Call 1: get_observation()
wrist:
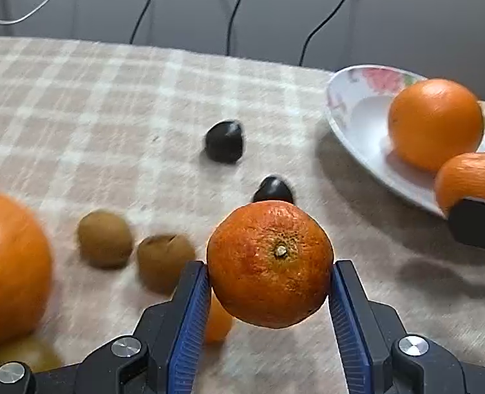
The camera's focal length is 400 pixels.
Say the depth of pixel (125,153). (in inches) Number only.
9.0
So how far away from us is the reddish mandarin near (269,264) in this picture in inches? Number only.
4.1
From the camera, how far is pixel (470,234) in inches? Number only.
5.2
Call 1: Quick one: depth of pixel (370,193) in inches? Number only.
9.8
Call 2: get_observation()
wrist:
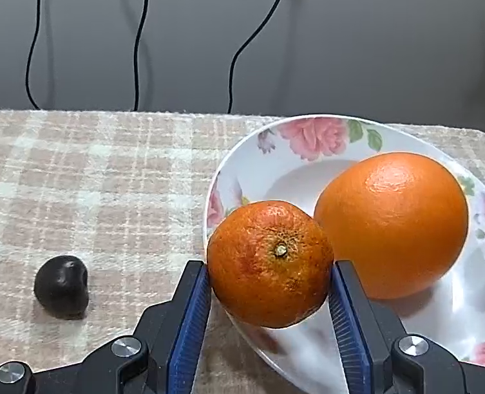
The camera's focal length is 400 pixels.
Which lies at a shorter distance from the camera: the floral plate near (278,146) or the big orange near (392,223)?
big orange
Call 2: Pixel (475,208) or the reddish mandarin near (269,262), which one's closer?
reddish mandarin near (269,262)
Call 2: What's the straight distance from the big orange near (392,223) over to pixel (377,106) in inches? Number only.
16.2
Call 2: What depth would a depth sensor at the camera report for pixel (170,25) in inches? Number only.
15.3
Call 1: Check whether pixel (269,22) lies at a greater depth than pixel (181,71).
yes
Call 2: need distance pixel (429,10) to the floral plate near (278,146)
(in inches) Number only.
13.7
